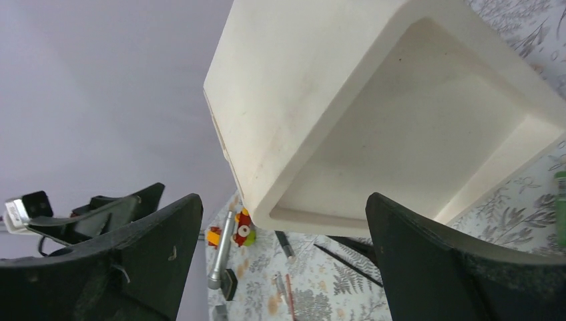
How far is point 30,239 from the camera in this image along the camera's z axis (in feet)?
2.394

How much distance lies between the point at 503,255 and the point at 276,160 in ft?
0.481

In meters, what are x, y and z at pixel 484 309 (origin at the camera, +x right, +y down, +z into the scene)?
(0.043, 0.031, 0.062)

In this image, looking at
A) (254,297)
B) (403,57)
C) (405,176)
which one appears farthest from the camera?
(254,297)

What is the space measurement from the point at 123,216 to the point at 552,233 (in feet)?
1.551

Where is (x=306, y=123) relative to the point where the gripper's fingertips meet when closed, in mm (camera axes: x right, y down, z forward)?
(13, -43, 30)

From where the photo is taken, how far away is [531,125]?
29.9cm

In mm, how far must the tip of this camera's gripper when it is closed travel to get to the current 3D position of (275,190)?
57

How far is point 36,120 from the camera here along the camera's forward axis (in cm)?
58.8

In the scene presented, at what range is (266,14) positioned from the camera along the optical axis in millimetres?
259

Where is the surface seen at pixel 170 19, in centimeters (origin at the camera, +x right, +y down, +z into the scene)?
(-20.1, -25.2, 49.8)

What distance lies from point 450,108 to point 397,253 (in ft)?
0.601

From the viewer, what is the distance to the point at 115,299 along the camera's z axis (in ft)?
0.244

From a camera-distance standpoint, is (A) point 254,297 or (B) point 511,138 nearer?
(B) point 511,138

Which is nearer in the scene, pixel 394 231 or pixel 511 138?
pixel 394 231

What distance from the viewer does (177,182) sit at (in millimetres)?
840

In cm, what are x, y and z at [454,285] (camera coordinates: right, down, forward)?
(4.3, 3.1, 7.2)

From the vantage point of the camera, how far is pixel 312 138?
179 mm

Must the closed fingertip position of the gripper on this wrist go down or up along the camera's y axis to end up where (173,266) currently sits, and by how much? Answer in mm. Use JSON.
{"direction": "down", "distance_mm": 21}

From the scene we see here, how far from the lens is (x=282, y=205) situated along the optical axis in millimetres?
241

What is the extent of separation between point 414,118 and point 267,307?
57.6 centimetres

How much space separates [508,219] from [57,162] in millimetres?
879

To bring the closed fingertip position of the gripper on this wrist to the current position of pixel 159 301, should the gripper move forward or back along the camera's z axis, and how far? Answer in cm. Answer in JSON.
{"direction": "back", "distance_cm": 5.0}

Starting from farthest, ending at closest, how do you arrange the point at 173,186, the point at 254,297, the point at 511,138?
the point at 173,186 → the point at 254,297 → the point at 511,138

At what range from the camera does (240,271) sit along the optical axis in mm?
788

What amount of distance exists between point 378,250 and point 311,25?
0.488 ft

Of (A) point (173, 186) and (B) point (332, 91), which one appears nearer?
(B) point (332, 91)
